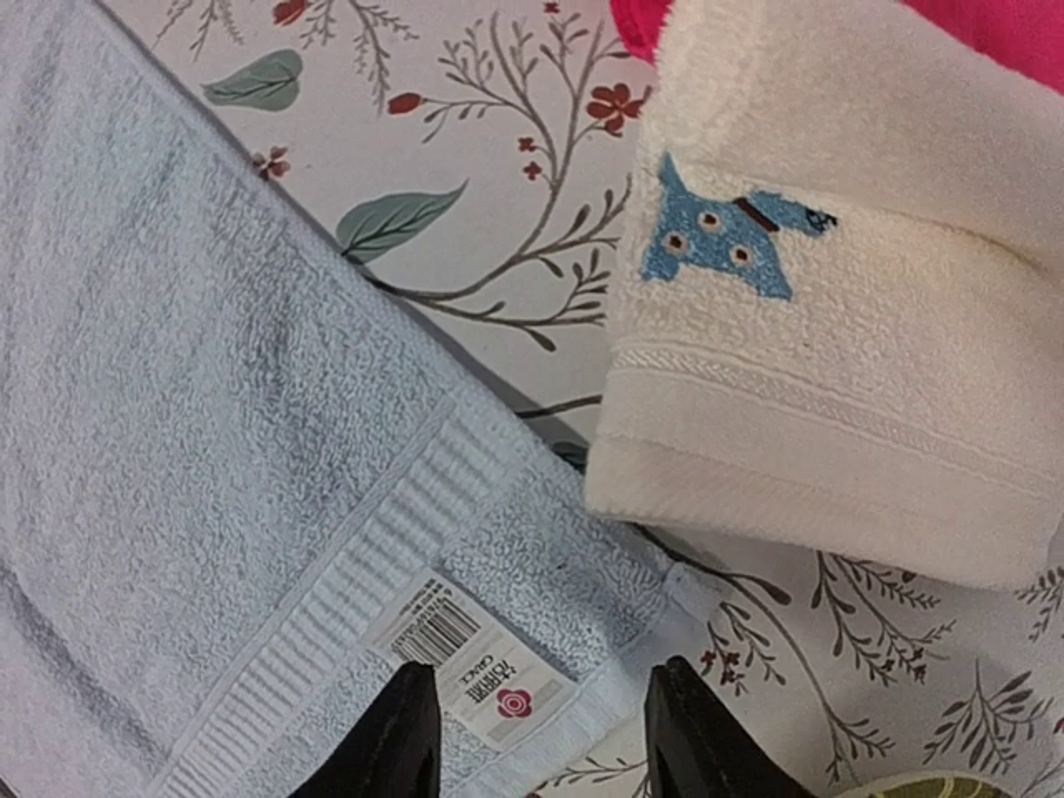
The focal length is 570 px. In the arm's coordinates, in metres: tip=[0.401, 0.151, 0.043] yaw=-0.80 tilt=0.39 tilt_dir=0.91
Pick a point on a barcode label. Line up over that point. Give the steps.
Barcode label: at (438, 635)
Where the gripper would land: (549, 606)
Gap right in the picture ≈ -0.028 m
Gap up in the picture ≈ -0.009 m
Picture right, in the arm's axes = (cos(yaw), sin(yaw)) = (cos(-0.80), sin(-0.80)) = (0.697, -0.717)
Picture up, in the arm's axes = (-sin(yaw), cos(yaw)) = (0.717, 0.697)
Move = gap right · picture right + gap up · picture up = -0.028 · (0.697, -0.717) + (-0.009) · (0.717, 0.697) = (-0.026, 0.014) m
New position = tip + move = (0.401, 0.151) + (-0.026, 0.014) = (0.375, 0.165) m
Length of the move = √((-0.026)² + 0.014²) = 0.030 m
Already lined up (within 0.02 m)? 0.030 ≥ 0.02, so no
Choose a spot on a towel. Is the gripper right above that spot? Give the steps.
Towel: at (837, 374)
Where the gripper would land: (549, 606)
Gap right in the picture ≈ 0.059 m
Gap up in the picture ≈ 0.055 m
Picture right, in the arm's axes = (cos(yaw), sin(yaw)) = (cos(-0.80), sin(-0.80)) = (0.697, -0.717)
Picture up, in the arm's axes = (-sin(yaw), cos(yaw)) = (0.717, 0.697)
Move = gap right · picture right + gap up · picture up = 0.059 · (0.697, -0.717) + 0.055 · (0.717, 0.697) = (0.081, -0.004) m
New position = tip + move = (0.401, 0.151) + (0.081, -0.004) = (0.482, 0.147) m
Length of the move = √(0.081² + (-0.004)²) = 0.081 m
Lined up (within 0.02 m)? 0.081 ≥ 0.02, so no
